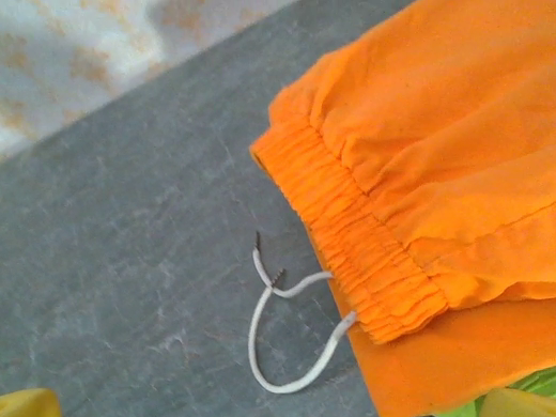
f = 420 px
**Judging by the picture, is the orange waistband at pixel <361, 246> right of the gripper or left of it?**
Right

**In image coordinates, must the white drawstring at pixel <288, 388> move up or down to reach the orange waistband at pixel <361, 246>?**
Up

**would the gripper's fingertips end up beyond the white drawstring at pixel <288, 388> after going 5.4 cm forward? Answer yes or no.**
No

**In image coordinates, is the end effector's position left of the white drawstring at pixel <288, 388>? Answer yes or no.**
Yes

